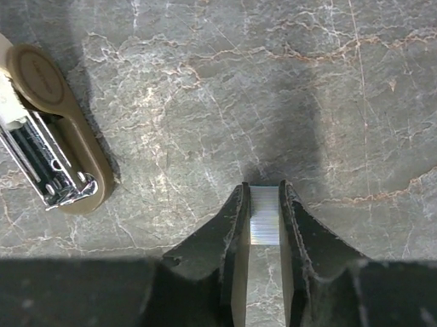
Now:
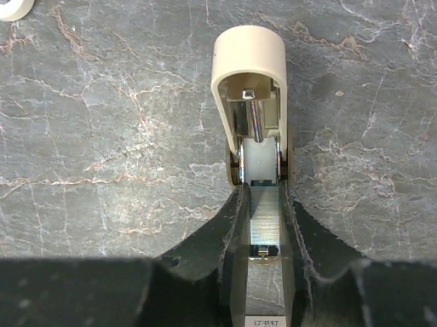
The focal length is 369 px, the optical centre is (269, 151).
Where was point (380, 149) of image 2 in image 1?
[161, 35]
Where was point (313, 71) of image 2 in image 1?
out of view
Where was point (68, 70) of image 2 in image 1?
out of view
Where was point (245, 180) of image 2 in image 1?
moved
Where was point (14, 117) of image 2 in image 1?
out of view
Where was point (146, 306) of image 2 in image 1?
on the gripper
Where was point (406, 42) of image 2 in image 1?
out of view
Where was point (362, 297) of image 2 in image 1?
on the gripper
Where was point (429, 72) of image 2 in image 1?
out of view
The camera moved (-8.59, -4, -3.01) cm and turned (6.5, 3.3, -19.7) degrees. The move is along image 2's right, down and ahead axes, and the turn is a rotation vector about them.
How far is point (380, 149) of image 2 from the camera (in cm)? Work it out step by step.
Match in image 1: (161, 35)
Lens distortion: small
Without the rotation = (161, 35) rotated by (-6.5, -3.3, 19.7) degrees = (180, 45)
Shift in x = 180 - 380 = -200 px
Pixels from centre = 180 - 269 = -89 px
Depth = (focal length * move right - pixels from centre * move ahead) / shift = (369 * (-8.59) - (-89) * (-3.01)) / (-200) = (-3169.71 - 267.89) / (-200) = -3437.6 / (-200) = 17.2 cm
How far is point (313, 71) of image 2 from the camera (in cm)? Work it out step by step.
Match in image 1: out of view, so can't triangulate
Depth: about 16.7 cm
